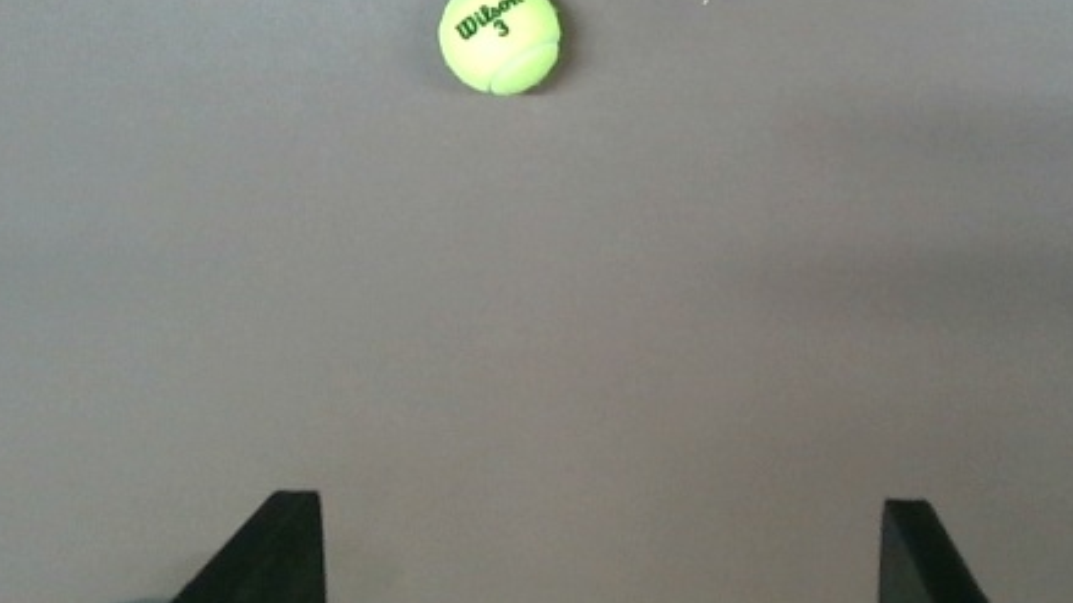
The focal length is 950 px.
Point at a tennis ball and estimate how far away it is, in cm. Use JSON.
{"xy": [499, 35], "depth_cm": 52.6}
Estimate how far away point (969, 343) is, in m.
0.614
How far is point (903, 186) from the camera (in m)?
0.596
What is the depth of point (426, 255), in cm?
60.5
